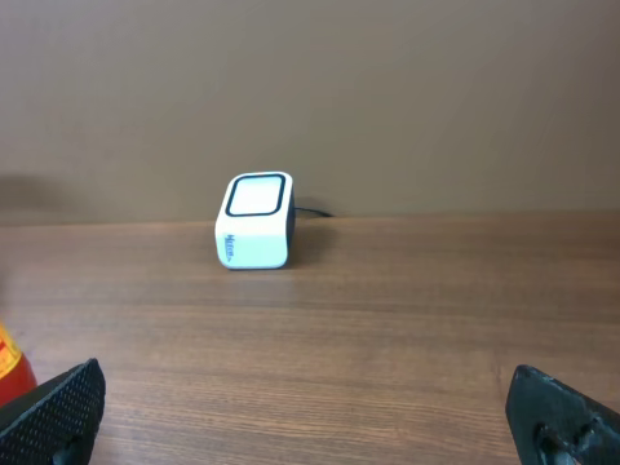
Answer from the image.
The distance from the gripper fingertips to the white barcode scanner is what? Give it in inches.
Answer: ~16.9 inches.
